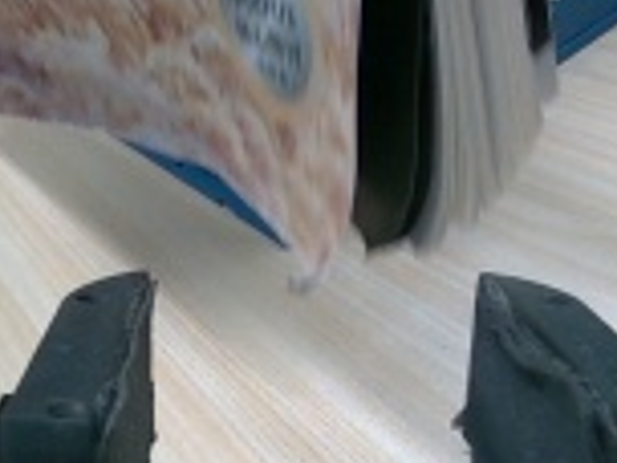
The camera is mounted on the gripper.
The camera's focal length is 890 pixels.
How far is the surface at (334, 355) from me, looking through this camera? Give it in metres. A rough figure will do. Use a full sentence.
The distance from the camera to the surface at (334, 355) is 0.27 m.
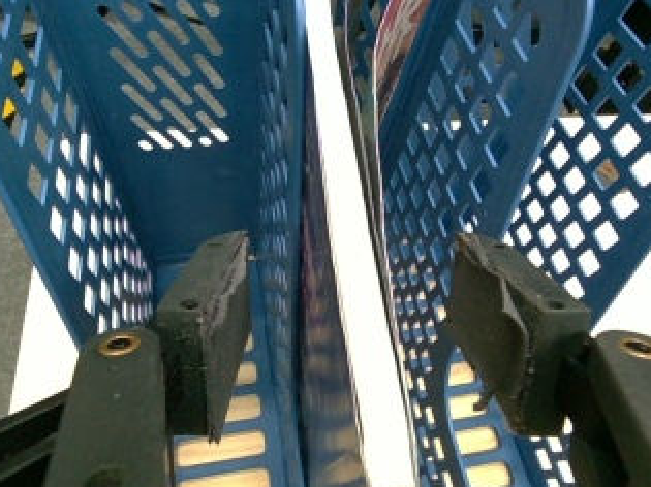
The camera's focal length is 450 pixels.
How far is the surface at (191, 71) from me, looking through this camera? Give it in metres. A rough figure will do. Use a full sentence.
The distance from the camera to the surface at (191, 71) is 0.21 m.
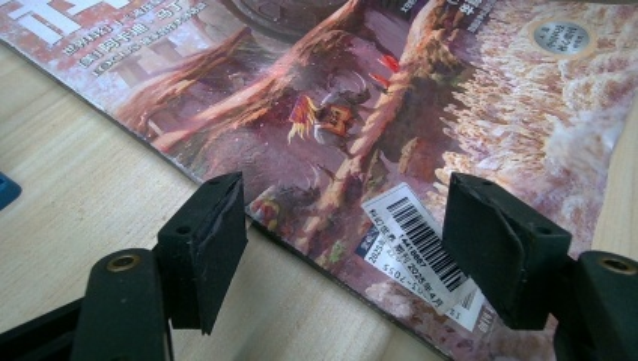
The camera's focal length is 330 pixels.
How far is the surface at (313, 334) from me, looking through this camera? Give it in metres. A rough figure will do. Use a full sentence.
The distance from the camera to the surface at (313, 334) is 0.09 m.
